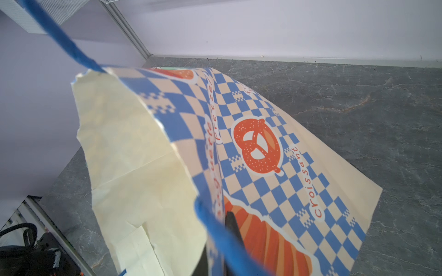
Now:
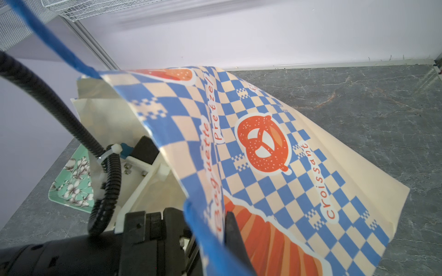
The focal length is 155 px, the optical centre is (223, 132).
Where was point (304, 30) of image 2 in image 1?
[345, 21]
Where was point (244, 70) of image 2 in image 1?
[270, 61]
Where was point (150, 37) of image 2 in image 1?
[177, 20]
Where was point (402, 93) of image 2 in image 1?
out of view
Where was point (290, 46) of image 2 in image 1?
[325, 38]
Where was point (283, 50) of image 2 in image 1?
[317, 42]
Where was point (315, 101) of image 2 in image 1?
[344, 103]
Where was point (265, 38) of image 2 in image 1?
[297, 27]
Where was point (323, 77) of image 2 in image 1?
[358, 77]
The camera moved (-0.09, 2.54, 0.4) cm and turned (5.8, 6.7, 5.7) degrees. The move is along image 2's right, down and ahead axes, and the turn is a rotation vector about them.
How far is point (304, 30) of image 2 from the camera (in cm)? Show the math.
In image 1: (345, 21)
Lens distortion: small, but non-square pixels can throw off triangulation
Estimated depth ~ 44.5 cm
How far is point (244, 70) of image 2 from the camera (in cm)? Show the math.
In image 1: (270, 61)
Lens distortion: small
Without the rotation = (270, 61) rotated by (-5.8, -6.7, -5.7) degrees = (243, 78)
Shift in y = 78 - 70 = 8 px, too small to triangulate
Estimated depth ~ 55.2 cm
